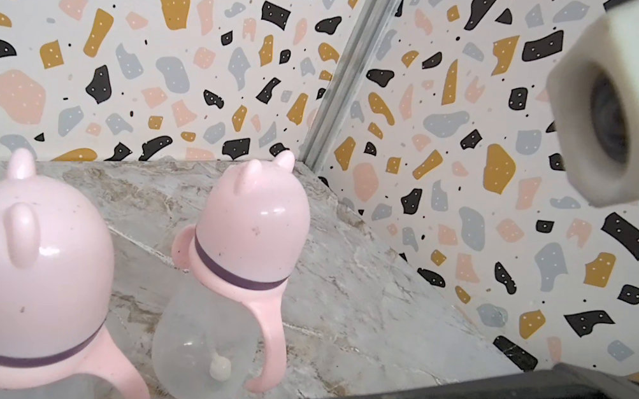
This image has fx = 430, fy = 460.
Given 20 cm, is the spot at pixel (437, 348) nearer the camera than that?
no
What depth would a depth sensor at the camera report for the spot at pixel (620, 302)? In centimetres, please. Round it. Digits only.
57
the spot at pixel (365, 191) or the spot at pixel (612, 324) nearer to camera
spot at pixel (612, 324)
Let me know the depth of the spot at pixel (492, 299). In centimetres, please. Round it. Digits only.
66
Who's farther from the camera here, the spot at pixel (32, 230) or the spot at pixel (416, 361)?
spot at pixel (416, 361)
